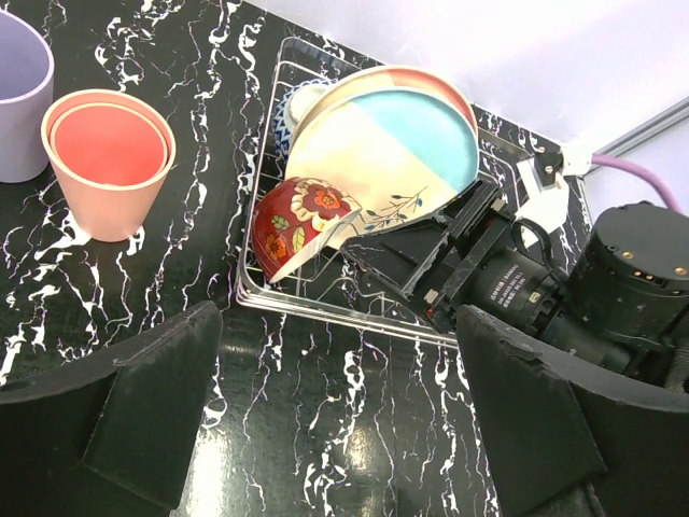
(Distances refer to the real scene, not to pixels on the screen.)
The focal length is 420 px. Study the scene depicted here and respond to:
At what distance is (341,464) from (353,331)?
0.145 metres

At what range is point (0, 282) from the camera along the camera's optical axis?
35.0cm

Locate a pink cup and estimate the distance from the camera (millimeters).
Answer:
(108,162), 370 millimeters

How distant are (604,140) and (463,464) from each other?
0.788m

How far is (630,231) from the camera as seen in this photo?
21.0cm

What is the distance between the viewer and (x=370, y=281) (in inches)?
21.06

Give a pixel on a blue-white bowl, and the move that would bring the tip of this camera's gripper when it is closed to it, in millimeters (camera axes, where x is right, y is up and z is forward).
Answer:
(289, 108), offset (-60, 187, 306)

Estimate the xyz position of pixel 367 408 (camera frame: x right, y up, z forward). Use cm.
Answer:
(2.4, -16.4, 47.0)

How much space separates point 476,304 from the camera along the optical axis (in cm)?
29.0

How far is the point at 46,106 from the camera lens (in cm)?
31.7

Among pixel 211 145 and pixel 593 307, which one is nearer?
pixel 593 307

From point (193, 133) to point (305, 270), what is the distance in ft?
0.684

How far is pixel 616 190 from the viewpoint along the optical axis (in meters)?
0.915

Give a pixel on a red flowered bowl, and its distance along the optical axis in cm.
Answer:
(296, 221), 35.8 cm

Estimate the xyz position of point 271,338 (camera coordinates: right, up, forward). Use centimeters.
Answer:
(-7.9, -8.1, 44.6)

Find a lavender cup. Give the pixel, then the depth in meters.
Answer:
(16,108), 0.291 meters

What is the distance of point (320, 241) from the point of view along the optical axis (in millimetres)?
375

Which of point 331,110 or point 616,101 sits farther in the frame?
point 616,101

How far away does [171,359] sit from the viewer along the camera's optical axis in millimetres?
104

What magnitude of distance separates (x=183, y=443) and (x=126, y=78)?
0.491m

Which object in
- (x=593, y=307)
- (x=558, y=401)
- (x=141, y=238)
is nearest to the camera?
(x=558, y=401)
